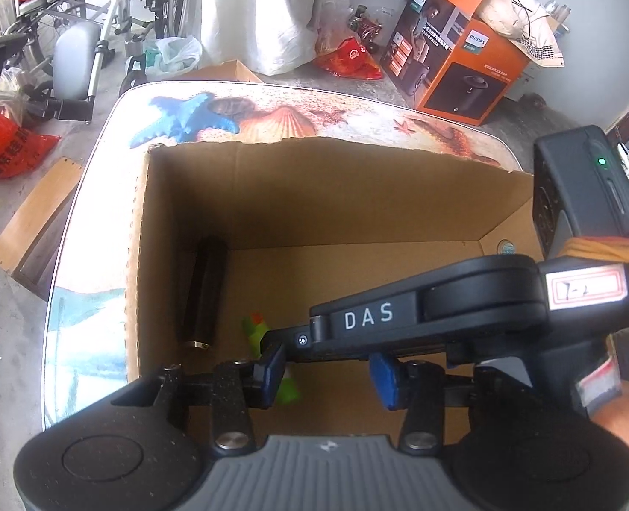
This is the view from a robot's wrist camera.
Query: Tell me how far it is between the open cardboard box at (324, 186) and the orange appliance carton at (462, 66). Measure in m.
Result: I'd say 1.229m.
Query: What's the camera's distance to the orange appliance carton at (462, 66) (m)?
Result: Roughly 1.014m from the viewpoint.
Query: camera to the black cylinder at (205, 293) distance pls
Measure in m.
Result: It's 0.207m away.
Query: What's the depth of the green tube at (255, 327) in this frame (m)?
Result: Maybe 0.216m.
Query: How far is the green tube at (255, 327) away from the black cylinder at (205, 293) (m)?
Result: ~0.042m
Query: Determine whether pixel (220, 115) is positioned farther from the camera than the open cardboard box at (324, 186). True or false?
Result: true
Query: Distance between pixel (271, 114) and pixel (413, 85) please
Measure in m.
Result: I'd say 1.158m.
